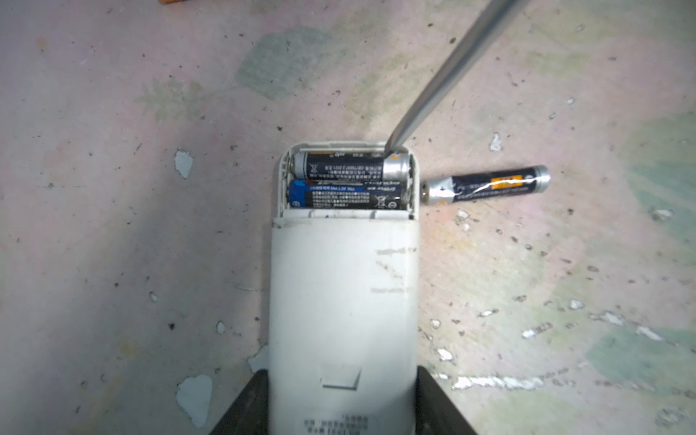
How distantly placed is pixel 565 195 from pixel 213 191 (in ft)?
0.485

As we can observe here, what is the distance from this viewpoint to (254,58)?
114mm

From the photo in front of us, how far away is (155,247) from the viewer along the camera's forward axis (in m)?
0.116

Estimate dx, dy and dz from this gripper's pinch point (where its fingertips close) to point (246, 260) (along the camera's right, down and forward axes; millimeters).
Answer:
(-40, -41, 15)

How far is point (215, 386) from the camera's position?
10.8cm

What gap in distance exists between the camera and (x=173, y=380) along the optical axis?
0.363 feet

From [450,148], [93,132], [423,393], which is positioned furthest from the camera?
[93,132]

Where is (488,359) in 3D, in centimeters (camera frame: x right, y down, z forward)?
(5.9, 4.4, 9.5)

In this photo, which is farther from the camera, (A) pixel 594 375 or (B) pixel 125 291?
(B) pixel 125 291

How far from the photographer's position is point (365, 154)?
0.308ft

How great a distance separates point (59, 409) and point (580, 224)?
0.802 ft

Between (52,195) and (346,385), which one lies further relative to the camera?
(52,195)

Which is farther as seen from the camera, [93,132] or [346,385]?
[93,132]

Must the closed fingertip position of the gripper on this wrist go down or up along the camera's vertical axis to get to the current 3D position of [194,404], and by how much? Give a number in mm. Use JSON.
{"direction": "down", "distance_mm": 19}

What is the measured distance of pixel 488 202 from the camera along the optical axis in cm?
9.8

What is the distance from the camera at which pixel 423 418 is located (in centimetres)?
7.8

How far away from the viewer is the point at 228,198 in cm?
11.2

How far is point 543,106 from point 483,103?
0.022 meters

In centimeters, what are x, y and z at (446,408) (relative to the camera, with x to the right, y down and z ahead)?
(3.1, 4.6, 7.1)

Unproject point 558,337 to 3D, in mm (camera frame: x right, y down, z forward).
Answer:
(84, 35, 92)

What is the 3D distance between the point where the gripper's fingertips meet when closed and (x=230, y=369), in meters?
0.049

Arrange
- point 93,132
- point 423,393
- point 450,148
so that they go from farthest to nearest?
point 93,132 → point 450,148 → point 423,393

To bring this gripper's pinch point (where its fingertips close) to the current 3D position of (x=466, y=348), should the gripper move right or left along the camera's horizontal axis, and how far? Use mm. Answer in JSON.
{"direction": "right", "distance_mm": 51}

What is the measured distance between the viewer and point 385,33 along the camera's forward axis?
10.7cm

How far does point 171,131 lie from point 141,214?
1.58 inches

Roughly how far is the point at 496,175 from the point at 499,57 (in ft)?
0.159

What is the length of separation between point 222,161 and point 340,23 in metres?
0.079
